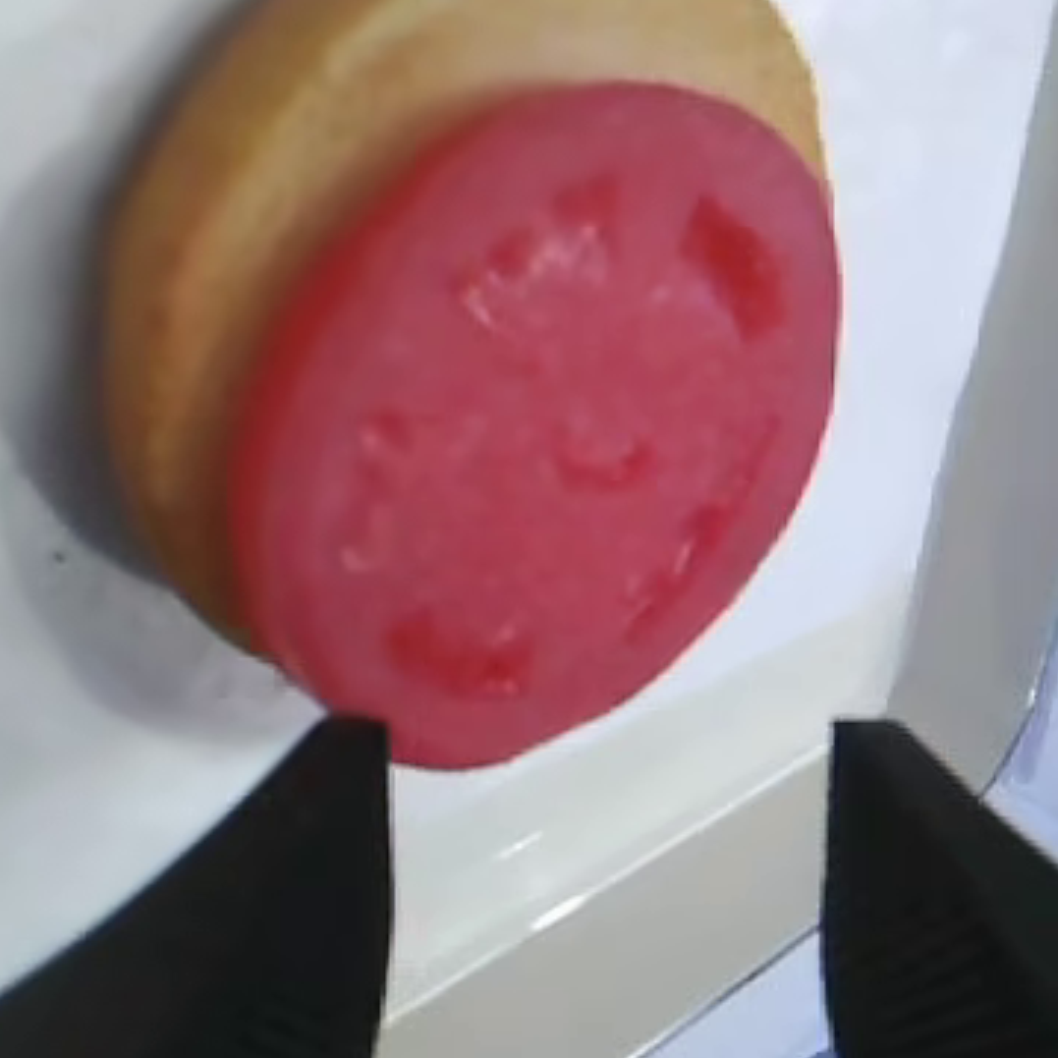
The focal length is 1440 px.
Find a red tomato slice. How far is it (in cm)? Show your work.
Pixel: (540, 396)
Edges: (292, 675), (791, 149)
Size in the image = sqrt((791 - 292)**2 + (675 - 149)**2) = 725 px
Real size ~ 8.1 cm
Depth = focal length * real size / size in the image = 1440 * 8.1 / 725 = 16.1 cm
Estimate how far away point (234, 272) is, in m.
0.13
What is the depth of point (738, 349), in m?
0.18
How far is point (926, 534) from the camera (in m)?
0.28
